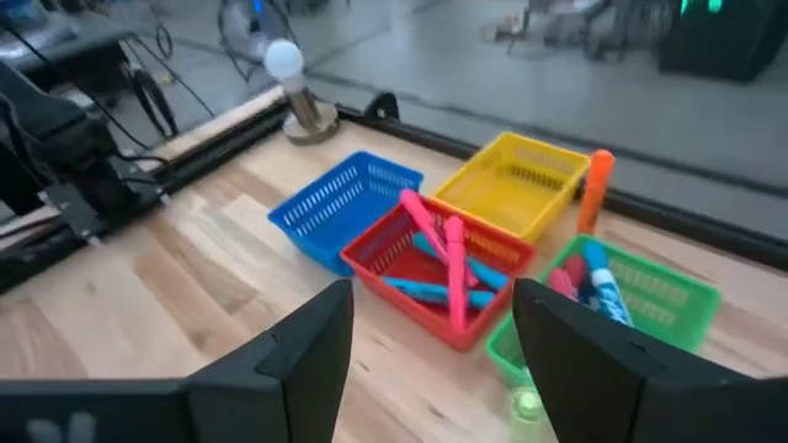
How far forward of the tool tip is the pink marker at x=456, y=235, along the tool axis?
Roughly 10.3 in.
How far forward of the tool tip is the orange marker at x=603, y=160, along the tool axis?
Roughly 9.3 in.
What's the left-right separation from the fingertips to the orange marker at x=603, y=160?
6.5 in to the right.
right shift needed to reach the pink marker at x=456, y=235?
Yep.
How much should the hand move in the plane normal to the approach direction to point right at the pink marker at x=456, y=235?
1.9 in to the right / 3.6 in down.
